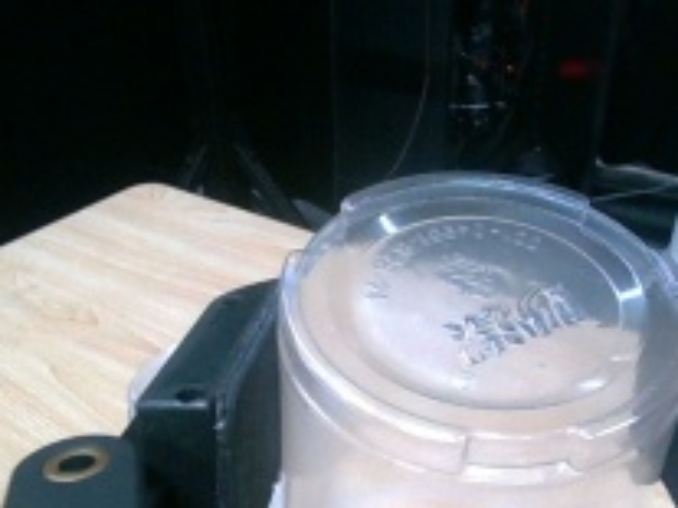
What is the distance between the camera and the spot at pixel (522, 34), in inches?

81.4 inches

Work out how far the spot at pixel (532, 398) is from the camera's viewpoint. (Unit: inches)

2.9 inches

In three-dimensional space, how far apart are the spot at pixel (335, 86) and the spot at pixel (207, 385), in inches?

69.6 inches

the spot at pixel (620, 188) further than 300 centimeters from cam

nope

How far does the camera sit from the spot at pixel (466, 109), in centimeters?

187.6 centimeters

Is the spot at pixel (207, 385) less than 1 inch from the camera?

nope

